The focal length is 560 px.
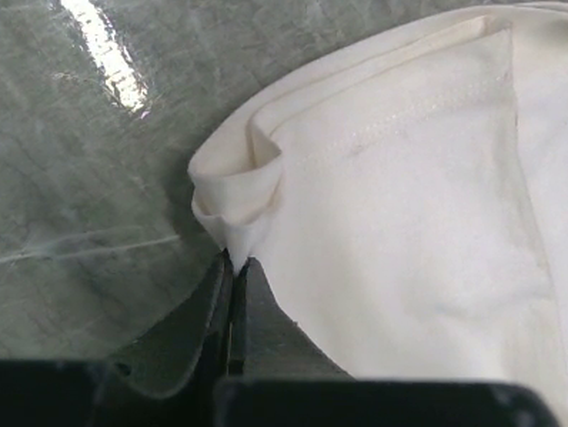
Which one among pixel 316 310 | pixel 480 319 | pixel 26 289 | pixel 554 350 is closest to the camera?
pixel 26 289

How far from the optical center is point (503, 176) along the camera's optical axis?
0.207m

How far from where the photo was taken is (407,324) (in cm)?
20.1

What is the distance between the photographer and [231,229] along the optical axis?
0.158 m

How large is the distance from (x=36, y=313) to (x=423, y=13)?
0.156m

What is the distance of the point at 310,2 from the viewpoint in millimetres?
174

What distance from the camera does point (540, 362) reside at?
233mm

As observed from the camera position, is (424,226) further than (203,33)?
Yes

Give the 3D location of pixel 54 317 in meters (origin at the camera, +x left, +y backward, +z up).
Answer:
(0.066, -0.158, -0.030)

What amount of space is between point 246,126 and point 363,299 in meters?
0.072

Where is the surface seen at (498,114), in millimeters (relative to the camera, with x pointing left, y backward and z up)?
(-76, -200, 35)

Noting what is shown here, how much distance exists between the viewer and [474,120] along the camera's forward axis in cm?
19.7

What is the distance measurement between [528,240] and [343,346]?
0.086 meters

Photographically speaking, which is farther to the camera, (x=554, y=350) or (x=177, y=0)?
(x=554, y=350)

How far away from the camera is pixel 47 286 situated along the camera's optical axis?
15.6cm

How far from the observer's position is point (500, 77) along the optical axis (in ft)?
0.645

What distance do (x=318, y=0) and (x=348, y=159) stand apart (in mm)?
51

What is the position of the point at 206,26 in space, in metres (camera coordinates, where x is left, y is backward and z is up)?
(0.023, -0.162, 0.055)

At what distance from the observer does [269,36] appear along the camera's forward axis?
170 millimetres

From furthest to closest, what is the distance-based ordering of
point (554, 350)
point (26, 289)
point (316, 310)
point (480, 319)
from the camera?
point (554, 350) > point (480, 319) > point (316, 310) > point (26, 289)

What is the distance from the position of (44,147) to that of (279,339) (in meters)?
0.095

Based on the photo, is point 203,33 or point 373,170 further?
point 373,170

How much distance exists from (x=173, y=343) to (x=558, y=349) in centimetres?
20.2
